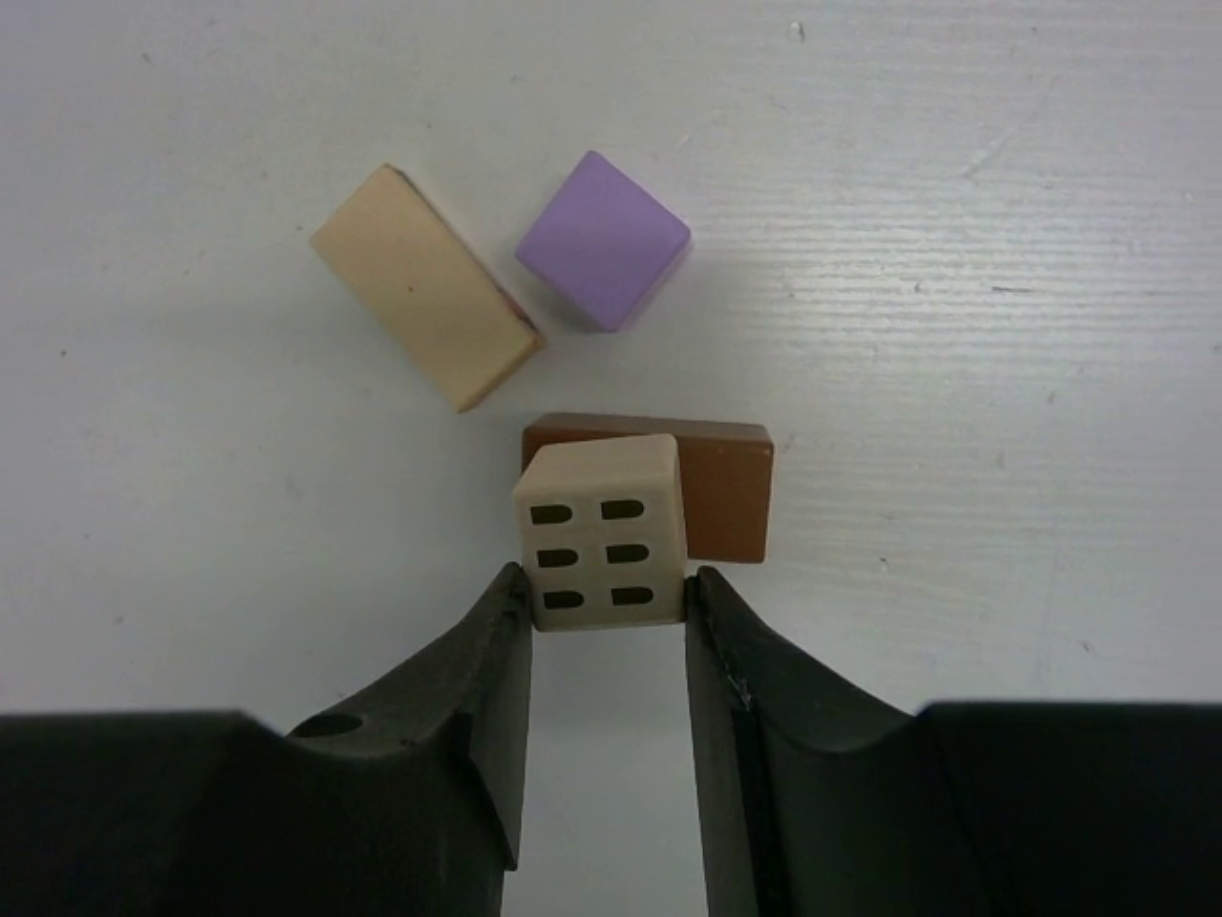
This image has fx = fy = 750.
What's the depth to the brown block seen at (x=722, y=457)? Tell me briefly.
17.4cm or so.
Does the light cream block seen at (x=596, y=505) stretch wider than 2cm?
yes
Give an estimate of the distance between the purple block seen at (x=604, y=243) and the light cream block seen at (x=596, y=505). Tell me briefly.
6.5cm
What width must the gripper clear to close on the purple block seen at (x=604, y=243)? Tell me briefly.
Around 3.0cm, I'd say.
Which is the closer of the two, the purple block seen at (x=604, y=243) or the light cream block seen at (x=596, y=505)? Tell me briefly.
The light cream block is nearer the lens.
